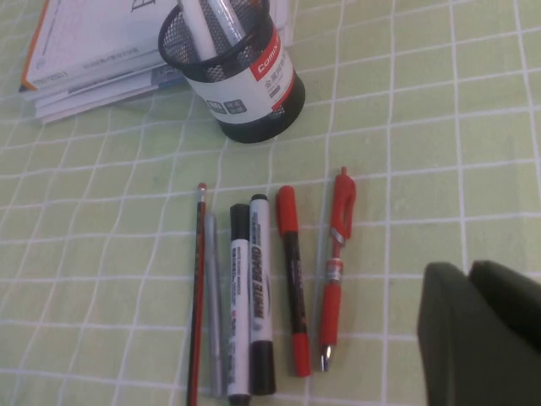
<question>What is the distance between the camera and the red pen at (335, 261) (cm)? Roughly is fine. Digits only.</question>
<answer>34</answer>
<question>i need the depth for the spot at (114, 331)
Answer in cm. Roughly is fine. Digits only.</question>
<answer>40</answer>
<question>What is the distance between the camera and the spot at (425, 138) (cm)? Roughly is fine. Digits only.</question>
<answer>38</answer>
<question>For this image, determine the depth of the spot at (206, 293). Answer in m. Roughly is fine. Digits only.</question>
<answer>0.38</answer>
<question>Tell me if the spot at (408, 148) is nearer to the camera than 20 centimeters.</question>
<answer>Nope.</answer>
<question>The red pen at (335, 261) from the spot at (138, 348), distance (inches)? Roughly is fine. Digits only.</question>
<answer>6</answer>
